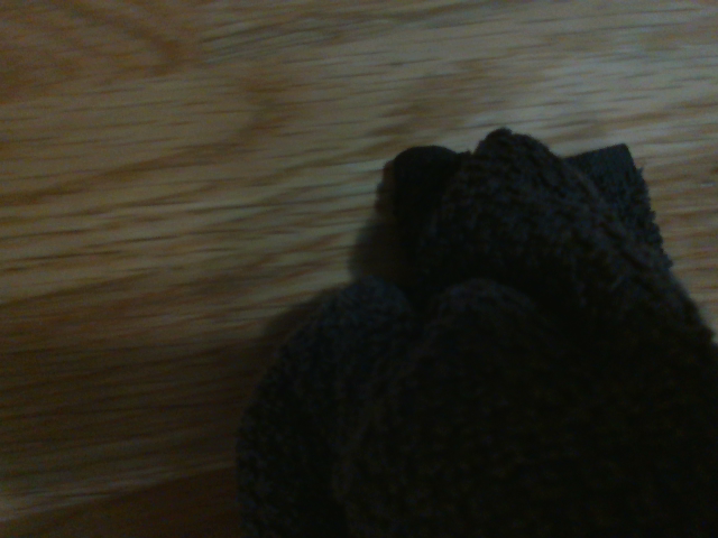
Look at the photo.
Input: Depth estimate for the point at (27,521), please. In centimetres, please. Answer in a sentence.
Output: In camera coordinates, the point at (27,521) has a depth of 14.7 cm.
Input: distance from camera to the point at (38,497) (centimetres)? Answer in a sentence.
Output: The distance between the camera and the point at (38,497) comes out to 14.8 cm.
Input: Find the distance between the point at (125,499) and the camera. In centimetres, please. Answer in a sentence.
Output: The distance from the camera to the point at (125,499) is 14.9 cm.
